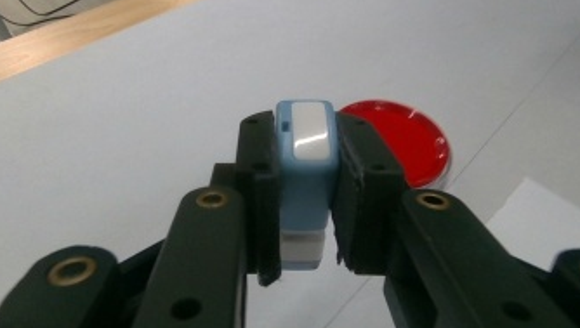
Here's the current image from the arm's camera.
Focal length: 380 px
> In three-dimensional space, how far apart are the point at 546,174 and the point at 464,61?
5.0 inches
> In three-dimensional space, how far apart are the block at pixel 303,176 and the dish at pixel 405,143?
6.1 inches
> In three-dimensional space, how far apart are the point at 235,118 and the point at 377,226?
7.6 inches
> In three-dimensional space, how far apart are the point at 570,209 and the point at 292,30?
10.0 inches
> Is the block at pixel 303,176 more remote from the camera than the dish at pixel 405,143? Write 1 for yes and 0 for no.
0
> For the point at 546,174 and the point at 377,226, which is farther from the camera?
the point at 546,174
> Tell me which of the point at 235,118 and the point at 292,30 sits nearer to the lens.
the point at 235,118
